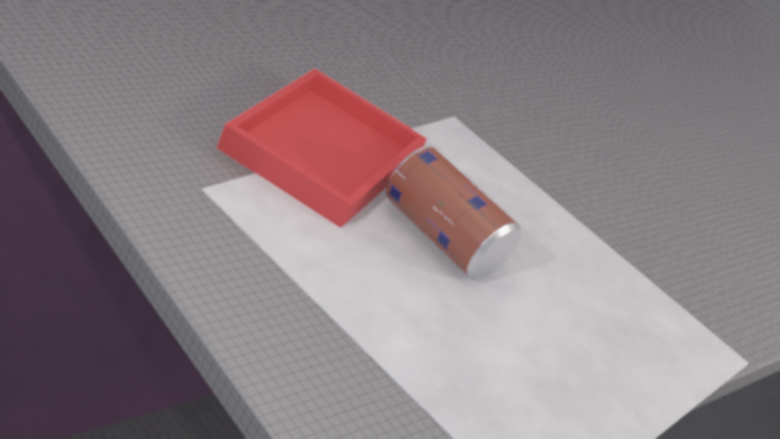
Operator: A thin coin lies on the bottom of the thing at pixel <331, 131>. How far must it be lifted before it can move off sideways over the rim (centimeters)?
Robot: About 2 cm.
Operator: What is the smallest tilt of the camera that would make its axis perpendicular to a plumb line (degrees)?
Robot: About 34°.
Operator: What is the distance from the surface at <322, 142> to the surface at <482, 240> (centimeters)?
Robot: About 21 cm.
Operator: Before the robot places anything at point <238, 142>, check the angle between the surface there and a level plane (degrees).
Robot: About 89°.
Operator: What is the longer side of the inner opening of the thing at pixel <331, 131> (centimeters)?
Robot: About 16 cm.
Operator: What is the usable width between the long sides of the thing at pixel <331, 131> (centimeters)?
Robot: About 12 cm.
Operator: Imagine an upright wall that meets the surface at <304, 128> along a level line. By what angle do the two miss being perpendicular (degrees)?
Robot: About 0°.
